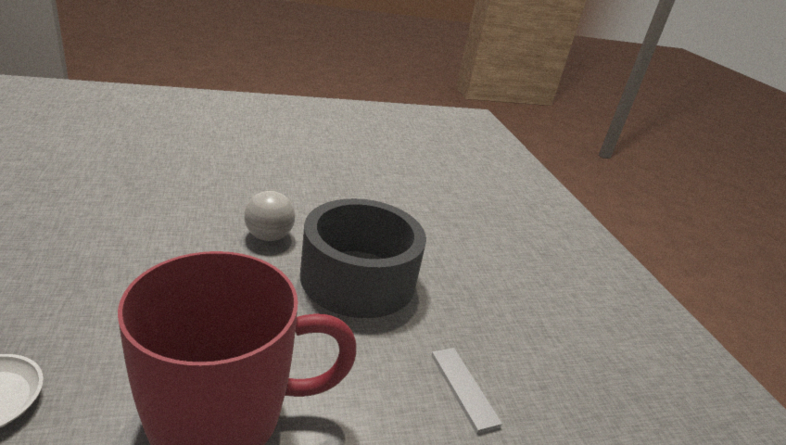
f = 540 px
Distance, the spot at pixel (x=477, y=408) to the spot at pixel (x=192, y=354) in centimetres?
18.1 centimetres.
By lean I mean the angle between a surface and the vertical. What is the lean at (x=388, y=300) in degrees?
0 deg.
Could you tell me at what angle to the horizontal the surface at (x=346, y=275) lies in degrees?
90 deg.
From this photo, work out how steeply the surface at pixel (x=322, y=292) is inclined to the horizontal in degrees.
90 deg.
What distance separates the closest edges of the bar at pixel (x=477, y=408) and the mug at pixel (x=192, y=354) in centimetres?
8.0 centimetres.
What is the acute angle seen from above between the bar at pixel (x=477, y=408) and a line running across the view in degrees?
68 deg.
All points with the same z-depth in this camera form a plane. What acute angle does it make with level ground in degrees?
59 deg.
